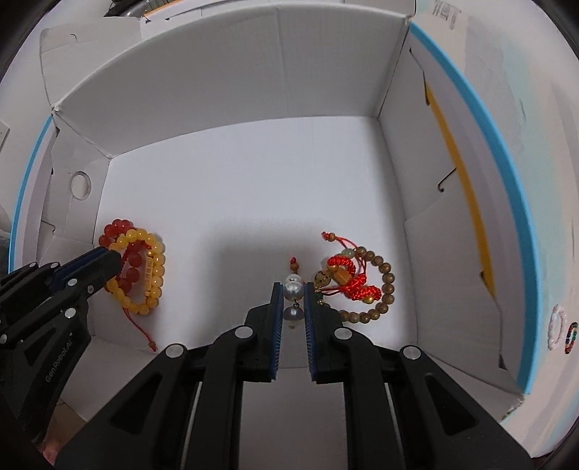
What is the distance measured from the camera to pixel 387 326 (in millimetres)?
151

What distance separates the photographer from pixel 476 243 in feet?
0.27

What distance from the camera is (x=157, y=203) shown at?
0.18 m

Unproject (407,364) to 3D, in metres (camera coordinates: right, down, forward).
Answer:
(0.035, 0.041, 0.055)

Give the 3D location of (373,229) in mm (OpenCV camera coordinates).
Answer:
(61, -5, 169)

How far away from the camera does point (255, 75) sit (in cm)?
14.5

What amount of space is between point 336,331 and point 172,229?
0.17 metres

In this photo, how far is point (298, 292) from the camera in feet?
0.39

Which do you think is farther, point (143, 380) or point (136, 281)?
point (136, 281)

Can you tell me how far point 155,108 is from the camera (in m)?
0.15

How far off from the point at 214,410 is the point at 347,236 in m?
0.15

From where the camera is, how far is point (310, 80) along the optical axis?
15.4cm

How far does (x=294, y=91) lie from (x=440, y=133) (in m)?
0.13

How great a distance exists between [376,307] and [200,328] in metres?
0.14

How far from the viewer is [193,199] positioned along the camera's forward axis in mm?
182

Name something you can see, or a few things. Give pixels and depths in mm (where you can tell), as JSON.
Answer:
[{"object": "yellow bracelet", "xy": [151, 266]}, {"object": "box walls", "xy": [223, 72], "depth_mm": 137}, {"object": "brown bead bracelet", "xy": [387, 280]}, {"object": "pearl bead bracelet", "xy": [294, 289]}, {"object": "small multicoloured bead ring", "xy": [570, 335]}, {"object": "red bracelet", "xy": [121, 231]}]

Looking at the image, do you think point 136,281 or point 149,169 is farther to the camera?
point 149,169

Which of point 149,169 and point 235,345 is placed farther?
point 149,169
